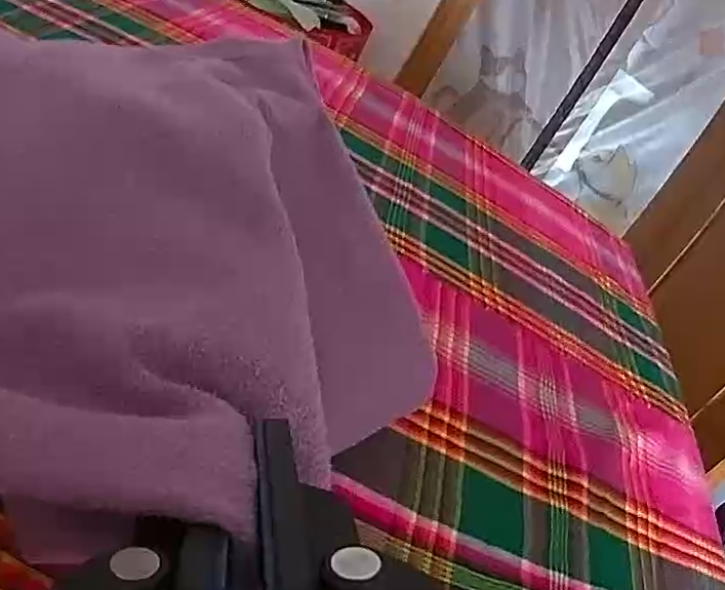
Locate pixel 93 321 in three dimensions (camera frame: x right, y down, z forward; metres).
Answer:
(-0.056, 0.006, 0.124)

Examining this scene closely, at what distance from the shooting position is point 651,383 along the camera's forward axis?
43.7cm

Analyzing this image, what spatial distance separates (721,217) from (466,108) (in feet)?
2.496

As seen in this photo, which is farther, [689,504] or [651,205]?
[651,205]

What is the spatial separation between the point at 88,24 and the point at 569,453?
0.423 meters

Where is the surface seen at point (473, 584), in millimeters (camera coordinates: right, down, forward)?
(47, 112, 226)

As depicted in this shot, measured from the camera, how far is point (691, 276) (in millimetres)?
1321

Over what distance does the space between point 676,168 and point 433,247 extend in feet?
5.245

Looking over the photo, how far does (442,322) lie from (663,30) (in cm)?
159.6

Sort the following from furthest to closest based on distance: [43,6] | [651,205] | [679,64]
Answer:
[651,205]
[679,64]
[43,6]

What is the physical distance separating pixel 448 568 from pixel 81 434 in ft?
0.550

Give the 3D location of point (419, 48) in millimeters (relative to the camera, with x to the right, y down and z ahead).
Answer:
(149, -566, 1387)

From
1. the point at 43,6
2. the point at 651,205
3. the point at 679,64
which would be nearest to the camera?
the point at 43,6

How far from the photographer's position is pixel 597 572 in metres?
0.266

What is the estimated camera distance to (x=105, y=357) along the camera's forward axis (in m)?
0.120

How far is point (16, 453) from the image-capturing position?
0.101 m

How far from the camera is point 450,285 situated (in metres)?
0.378

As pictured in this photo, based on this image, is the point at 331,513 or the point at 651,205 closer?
the point at 331,513

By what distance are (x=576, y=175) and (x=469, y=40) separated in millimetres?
513

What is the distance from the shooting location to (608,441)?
34.5 cm

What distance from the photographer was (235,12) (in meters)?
0.566

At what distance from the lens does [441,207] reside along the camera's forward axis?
0.459 m

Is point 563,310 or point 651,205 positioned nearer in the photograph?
point 563,310
